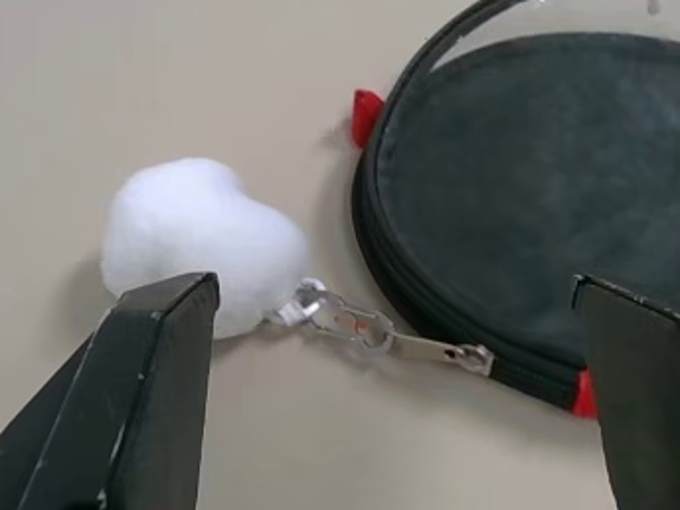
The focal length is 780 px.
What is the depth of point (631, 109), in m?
0.254
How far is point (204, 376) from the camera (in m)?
0.089
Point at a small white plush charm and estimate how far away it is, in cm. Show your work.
Location: (180, 218)
Opposite edges: (111, 206), (299, 283)
Size in pixels = √((299 - 111)² + (283 - 206)²) = 203 px
True size ≈ 5.4 cm
Distance from the camera = focal length · true size / size in pixels = 780 · 5.4 / 203 = 20.7 cm
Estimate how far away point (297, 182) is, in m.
0.253
